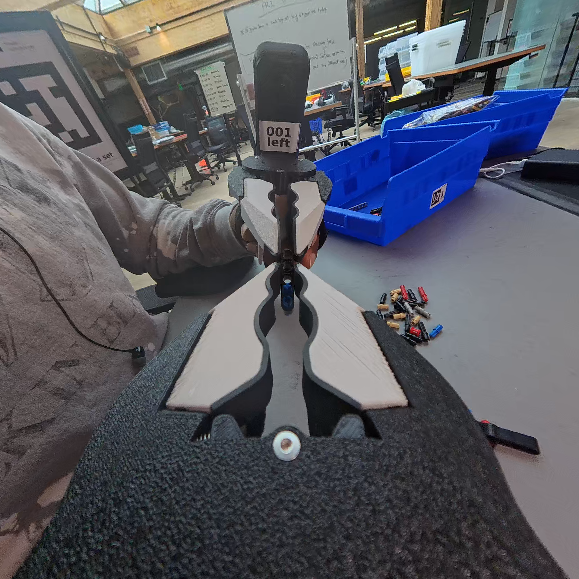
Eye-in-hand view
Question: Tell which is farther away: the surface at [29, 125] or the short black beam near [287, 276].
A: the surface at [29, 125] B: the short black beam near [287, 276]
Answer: A

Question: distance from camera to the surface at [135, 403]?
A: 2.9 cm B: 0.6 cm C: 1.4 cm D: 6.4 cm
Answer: D

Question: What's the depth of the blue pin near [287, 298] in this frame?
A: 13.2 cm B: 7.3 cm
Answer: A

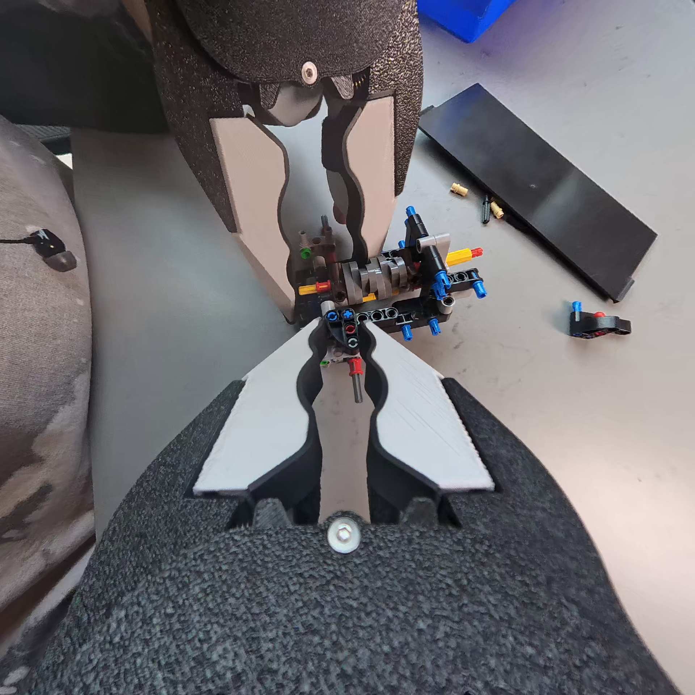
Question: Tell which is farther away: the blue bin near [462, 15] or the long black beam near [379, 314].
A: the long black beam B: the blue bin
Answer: B

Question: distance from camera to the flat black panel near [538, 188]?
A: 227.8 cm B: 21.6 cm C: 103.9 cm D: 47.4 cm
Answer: B

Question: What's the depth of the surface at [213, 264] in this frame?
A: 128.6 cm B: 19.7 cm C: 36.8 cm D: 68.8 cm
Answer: B

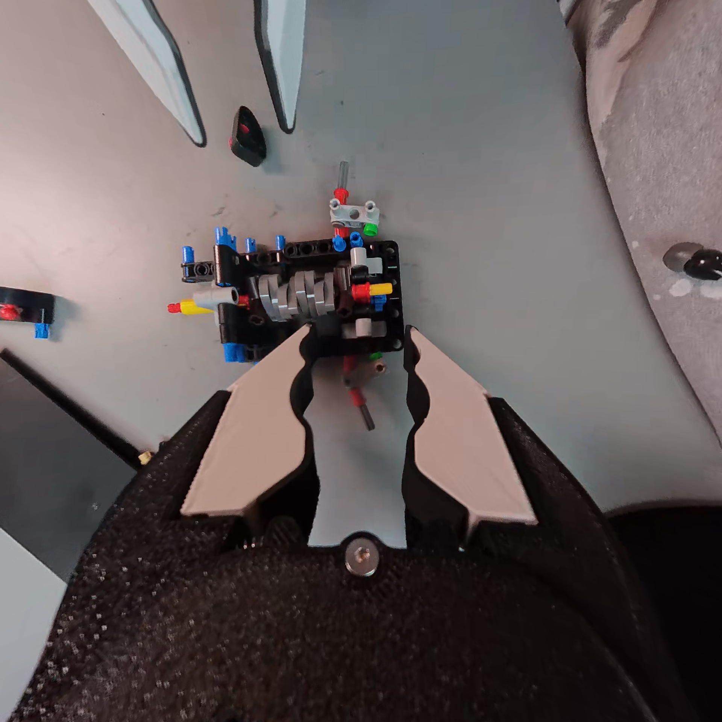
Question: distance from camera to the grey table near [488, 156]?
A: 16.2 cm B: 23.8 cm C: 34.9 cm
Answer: A

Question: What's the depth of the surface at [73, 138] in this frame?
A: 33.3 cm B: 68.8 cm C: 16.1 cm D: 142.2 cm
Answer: C

